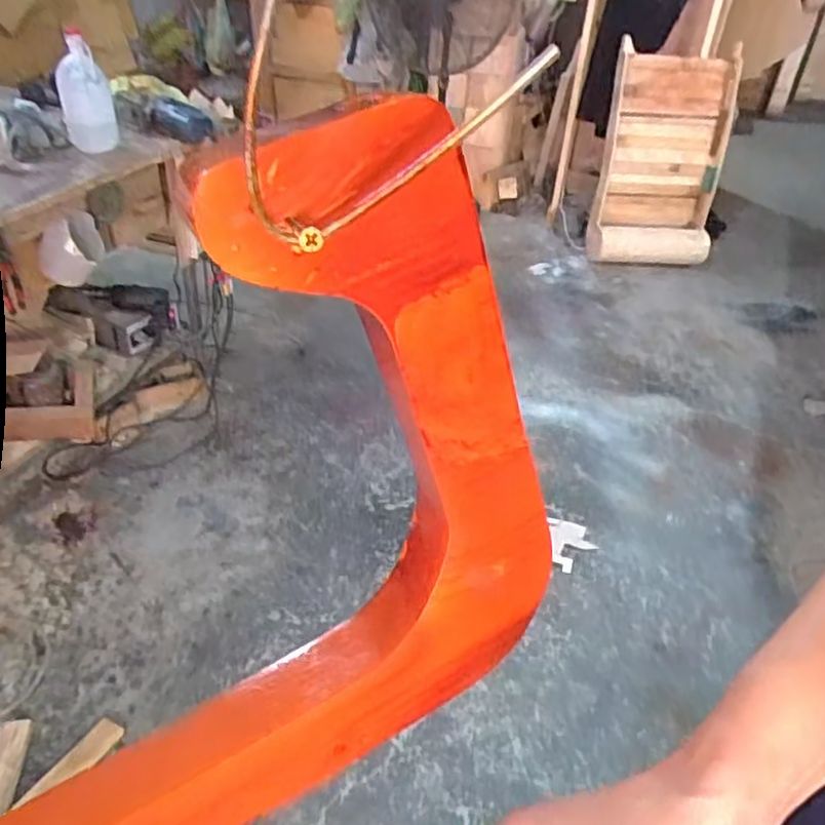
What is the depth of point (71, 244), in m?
1.549
